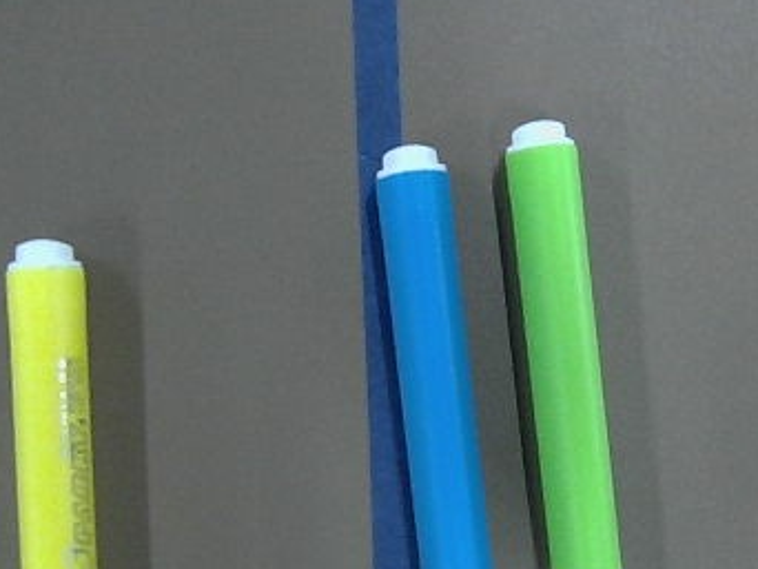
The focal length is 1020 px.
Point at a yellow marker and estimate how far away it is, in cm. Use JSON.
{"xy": [43, 277], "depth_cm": 21.1}
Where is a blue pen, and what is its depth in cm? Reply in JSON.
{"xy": [413, 182], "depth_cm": 21.3}
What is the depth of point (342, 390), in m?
0.23
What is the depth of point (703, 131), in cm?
23.0
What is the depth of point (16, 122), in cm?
22.6
